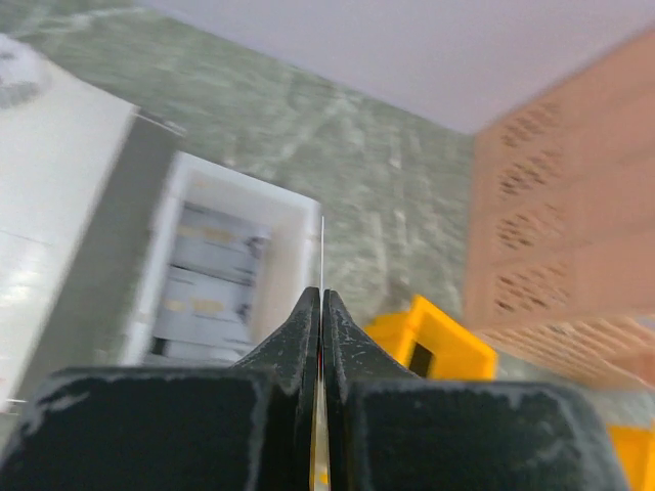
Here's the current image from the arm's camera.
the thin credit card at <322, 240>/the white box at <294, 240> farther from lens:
the thin credit card
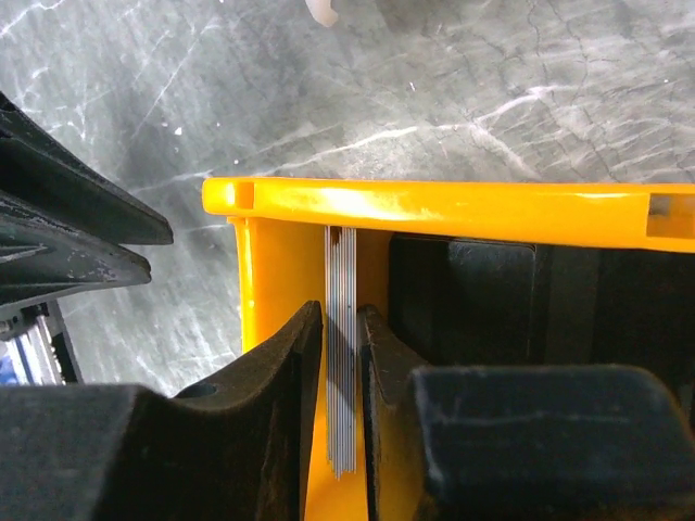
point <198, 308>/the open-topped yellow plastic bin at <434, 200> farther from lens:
point <198, 308>
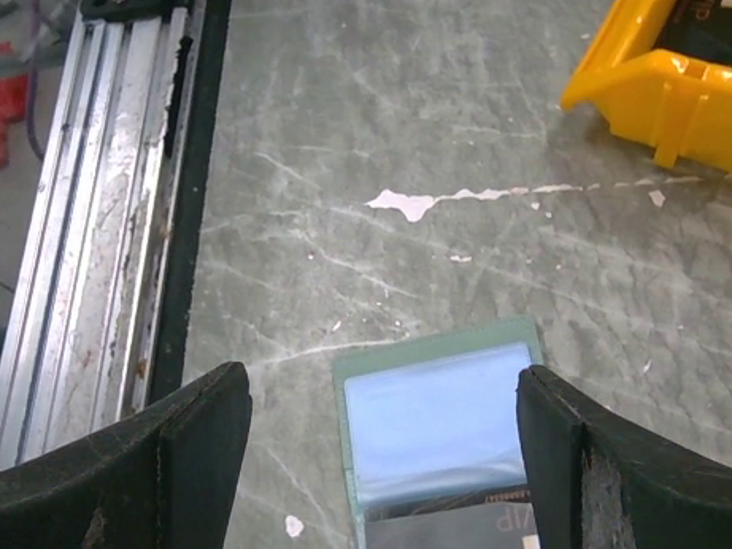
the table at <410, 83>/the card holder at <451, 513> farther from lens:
the table
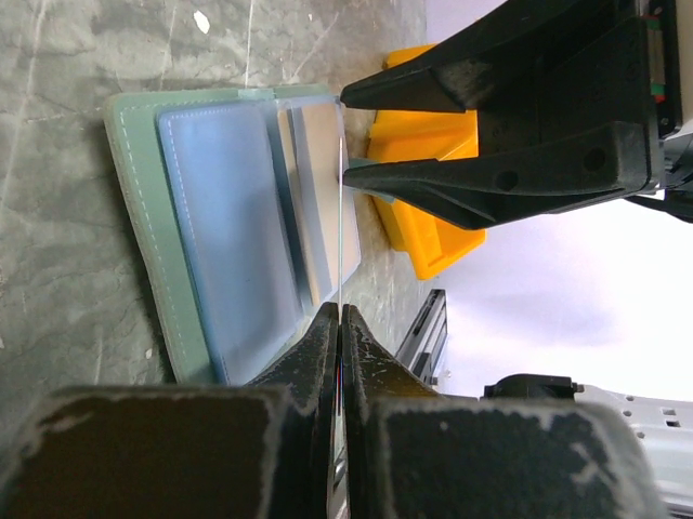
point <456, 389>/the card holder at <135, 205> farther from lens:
point <456, 389>
